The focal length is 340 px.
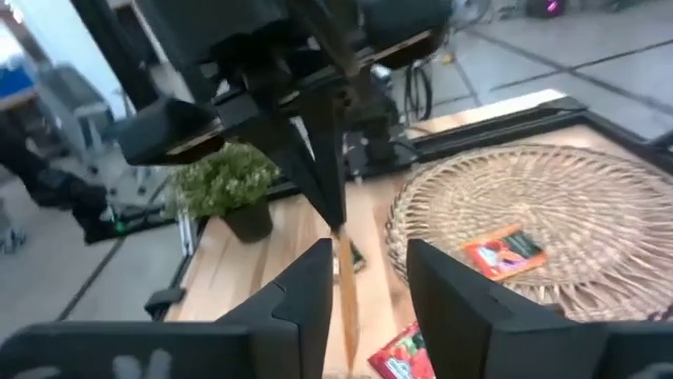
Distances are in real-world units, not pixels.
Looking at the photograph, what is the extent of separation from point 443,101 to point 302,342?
10.058ft

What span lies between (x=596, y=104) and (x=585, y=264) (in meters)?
2.454

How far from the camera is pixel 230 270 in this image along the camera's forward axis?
53.3cm

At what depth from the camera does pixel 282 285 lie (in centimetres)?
7.3

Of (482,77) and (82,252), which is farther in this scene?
(482,77)

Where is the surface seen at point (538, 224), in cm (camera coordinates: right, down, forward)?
(25.7, 4.1, 43.5)

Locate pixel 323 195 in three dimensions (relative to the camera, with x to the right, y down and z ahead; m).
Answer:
(-0.008, 0.002, 0.190)

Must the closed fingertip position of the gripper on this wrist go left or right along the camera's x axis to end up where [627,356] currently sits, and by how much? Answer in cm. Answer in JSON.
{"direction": "right", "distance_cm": 2.0}

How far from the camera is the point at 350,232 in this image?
20.84 inches

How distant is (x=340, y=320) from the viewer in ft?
1.320

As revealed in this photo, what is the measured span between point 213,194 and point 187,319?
0.587 ft

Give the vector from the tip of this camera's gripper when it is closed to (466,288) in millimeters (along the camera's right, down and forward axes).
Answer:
(16, 2, -38)

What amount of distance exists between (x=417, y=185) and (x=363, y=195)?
3.74 inches

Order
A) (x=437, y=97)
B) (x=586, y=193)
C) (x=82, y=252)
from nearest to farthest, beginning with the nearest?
1. (x=586, y=193)
2. (x=82, y=252)
3. (x=437, y=97)

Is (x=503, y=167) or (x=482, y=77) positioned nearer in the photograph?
(x=503, y=167)

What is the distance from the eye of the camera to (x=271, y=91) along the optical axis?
17.6 centimetres

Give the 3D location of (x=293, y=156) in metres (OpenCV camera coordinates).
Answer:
(-0.024, -0.020, 0.185)

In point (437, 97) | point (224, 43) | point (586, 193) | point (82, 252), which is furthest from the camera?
point (437, 97)

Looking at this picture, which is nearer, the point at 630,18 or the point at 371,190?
the point at 371,190

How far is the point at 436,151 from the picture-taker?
633 millimetres

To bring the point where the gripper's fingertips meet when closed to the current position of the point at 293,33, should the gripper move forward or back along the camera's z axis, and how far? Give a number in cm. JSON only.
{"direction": "forward", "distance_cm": 5.3}

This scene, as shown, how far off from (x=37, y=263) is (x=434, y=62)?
13.227ft

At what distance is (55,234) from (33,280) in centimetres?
59.5

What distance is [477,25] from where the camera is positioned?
4.543 metres

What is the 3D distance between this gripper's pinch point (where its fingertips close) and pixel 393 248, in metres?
0.371

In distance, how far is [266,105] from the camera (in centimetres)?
17.7

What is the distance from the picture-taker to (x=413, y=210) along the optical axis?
52.8 centimetres
